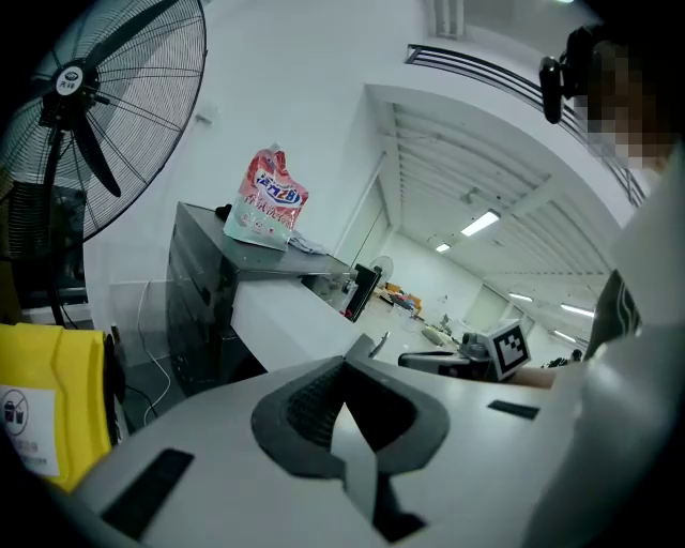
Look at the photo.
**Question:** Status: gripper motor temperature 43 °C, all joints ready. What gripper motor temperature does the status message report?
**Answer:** The gripper motor temperature is 43 °C.

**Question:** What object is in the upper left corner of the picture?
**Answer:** A large fan

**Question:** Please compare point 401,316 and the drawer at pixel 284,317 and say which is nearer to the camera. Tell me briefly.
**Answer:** Should be the drawer at pixel 284,317.

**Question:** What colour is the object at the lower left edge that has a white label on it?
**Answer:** It is yellow.

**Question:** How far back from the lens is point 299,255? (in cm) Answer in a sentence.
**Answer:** The depth is 49.2 centimetres.

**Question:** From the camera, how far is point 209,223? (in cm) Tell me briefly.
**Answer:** Looks like 33.3 centimetres.

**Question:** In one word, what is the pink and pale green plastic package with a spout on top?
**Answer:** Pouch

